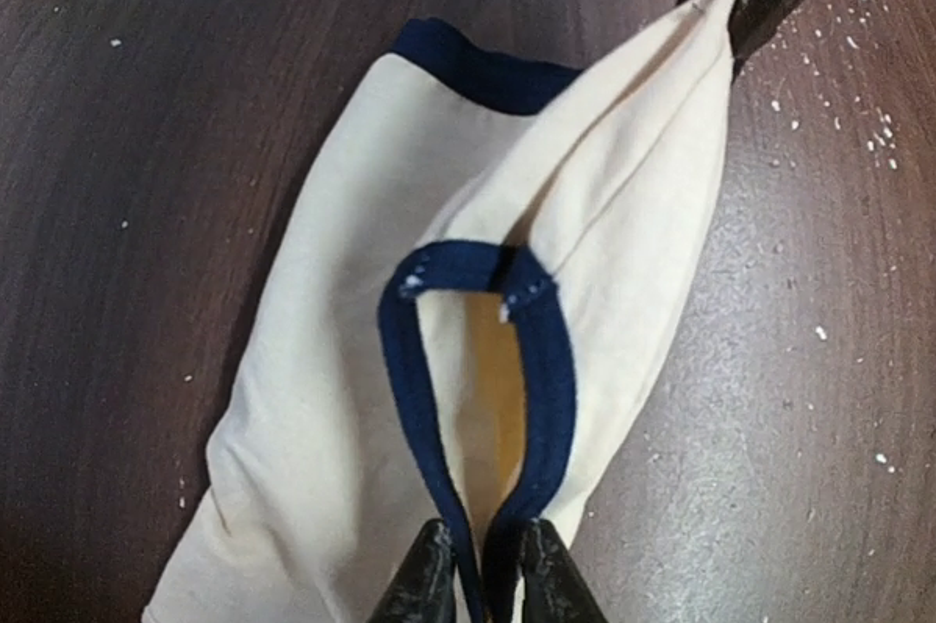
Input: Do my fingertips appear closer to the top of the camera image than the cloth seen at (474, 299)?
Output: No.
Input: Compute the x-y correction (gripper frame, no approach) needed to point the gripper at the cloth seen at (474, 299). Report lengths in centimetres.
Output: Move the gripper 0.3 cm left and 4.7 cm up.
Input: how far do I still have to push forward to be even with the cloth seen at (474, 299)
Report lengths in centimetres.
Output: 1.4 cm or so.
